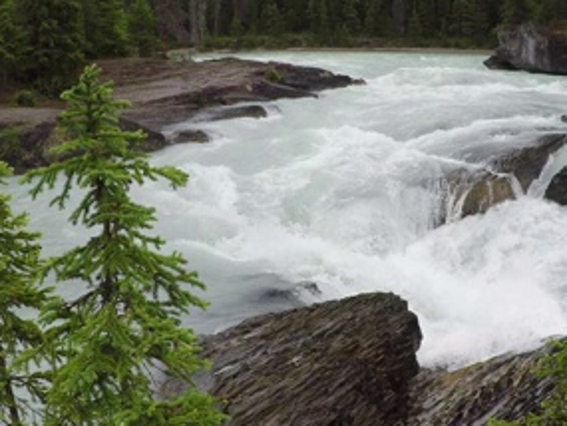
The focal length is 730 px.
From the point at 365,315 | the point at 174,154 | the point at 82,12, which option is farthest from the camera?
the point at 82,12

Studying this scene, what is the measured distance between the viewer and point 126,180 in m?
5.82

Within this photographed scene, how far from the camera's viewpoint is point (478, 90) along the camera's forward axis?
3786 cm

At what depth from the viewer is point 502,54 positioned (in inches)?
2277

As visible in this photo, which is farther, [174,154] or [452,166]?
[174,154]

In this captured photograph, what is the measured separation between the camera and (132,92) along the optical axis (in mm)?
37078

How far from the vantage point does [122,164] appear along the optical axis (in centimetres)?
618

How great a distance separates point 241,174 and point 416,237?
7096 mm

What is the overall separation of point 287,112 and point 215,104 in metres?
3.53

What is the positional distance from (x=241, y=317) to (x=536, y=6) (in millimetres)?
61433

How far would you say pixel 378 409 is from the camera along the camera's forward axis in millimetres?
10354

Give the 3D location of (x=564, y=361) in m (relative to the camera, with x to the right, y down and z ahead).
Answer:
(2.98, 1.57, 7.55)

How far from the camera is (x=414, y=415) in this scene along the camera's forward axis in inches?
409

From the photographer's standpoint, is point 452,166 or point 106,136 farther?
point 452,166

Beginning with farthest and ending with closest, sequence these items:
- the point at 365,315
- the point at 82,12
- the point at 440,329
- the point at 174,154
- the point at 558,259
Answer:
the point at 82,12 → the point at 174,154 → the point at 558,259 → the point at 440,329 → the point at 365,315

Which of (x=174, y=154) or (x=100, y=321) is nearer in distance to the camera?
(x=100, y=321)

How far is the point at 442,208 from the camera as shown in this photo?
67.7ft

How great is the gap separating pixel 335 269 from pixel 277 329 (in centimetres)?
633

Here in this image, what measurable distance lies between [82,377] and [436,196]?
1662 centimetres

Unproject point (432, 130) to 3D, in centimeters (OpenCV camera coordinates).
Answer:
(563, -310, 2704)

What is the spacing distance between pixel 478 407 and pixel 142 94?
28.7m

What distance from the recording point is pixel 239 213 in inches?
844

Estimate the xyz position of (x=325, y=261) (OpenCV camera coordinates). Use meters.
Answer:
(1.07, 1.24, 18.34)
